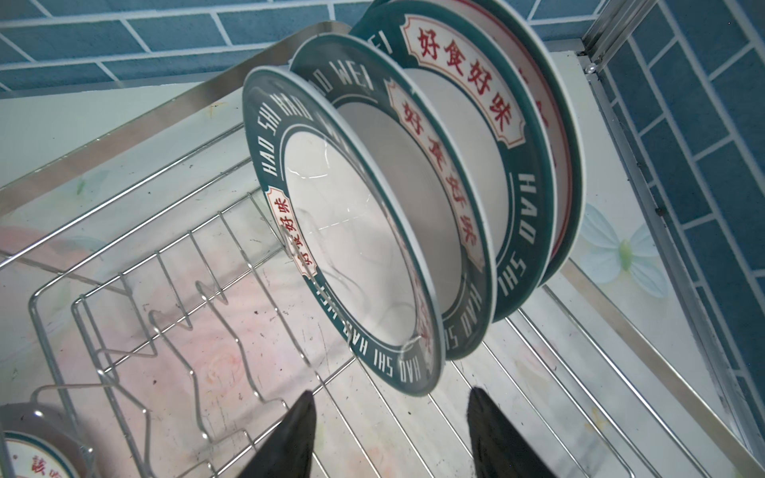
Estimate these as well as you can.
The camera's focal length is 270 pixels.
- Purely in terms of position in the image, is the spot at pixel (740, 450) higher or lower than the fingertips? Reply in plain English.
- In the image, the spot at pixel (740, 450) appears lower than the fingertips.
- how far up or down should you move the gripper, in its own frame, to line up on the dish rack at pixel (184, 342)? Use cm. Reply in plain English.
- For the arm to point straight at the dish rack at pixel (184, 342), its up/down shift in gripper coordinates is 8.8 centimetres down.
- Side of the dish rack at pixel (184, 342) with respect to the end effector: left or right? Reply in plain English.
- To grasp the dish rack, the jaws have to slide left.
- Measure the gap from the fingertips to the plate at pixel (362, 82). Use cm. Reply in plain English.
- From the fingertips, the distance to the plate at pixel (362, 82) comes to 11.4 centimetres.
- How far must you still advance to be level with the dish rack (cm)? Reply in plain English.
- For the fingertips to be even with the dish rack, the arm must advance 11.8 centimetres.
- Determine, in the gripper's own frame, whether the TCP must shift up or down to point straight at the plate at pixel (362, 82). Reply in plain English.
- For pointing at the plate at pixel (362, 82), the required vertical shift in the gripper's frame is up.
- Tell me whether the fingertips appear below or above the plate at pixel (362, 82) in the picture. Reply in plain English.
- The fingertips appear below the plate at pixel (362, 82) in the picture.
